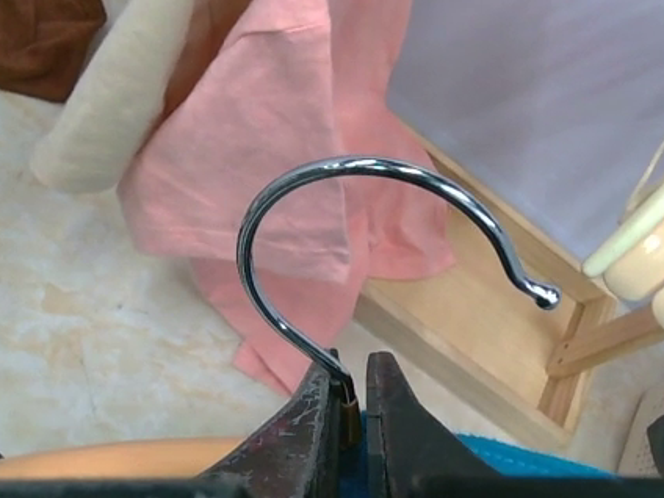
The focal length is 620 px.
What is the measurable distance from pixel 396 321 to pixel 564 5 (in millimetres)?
392

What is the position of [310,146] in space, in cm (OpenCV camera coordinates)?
(-1.1, -5.5, 33.5)

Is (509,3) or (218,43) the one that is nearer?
(218,43)

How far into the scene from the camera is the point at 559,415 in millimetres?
658

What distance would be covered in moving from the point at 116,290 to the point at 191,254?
0.193 m

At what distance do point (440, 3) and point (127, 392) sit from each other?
0.552 metres

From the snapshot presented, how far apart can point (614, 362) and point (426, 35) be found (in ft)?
1.596

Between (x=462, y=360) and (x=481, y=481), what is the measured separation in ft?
2.036

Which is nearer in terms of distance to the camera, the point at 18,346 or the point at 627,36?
the point at 18,346

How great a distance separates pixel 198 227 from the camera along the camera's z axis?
42.4 centimetres

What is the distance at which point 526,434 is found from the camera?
0.653 m

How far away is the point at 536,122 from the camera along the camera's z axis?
771 mm

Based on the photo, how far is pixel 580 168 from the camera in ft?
2.563

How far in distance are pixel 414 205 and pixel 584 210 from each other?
278mm

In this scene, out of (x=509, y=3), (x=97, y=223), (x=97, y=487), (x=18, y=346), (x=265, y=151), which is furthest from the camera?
(x=509, y=3)

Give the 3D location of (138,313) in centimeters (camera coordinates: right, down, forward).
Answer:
(-18.2, 6.2, 59.0)

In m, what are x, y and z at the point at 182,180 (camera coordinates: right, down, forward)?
(-0.095, -0.043, 0.401)

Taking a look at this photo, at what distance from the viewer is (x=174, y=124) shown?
0.365 meters

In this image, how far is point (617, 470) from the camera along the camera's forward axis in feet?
2.297

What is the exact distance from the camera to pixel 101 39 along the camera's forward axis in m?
0.711

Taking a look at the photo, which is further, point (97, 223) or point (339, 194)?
point (97, 223)

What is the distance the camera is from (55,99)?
0.662 m

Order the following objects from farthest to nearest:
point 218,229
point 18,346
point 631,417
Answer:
point 631,417 > point 18,346 > point 218,229
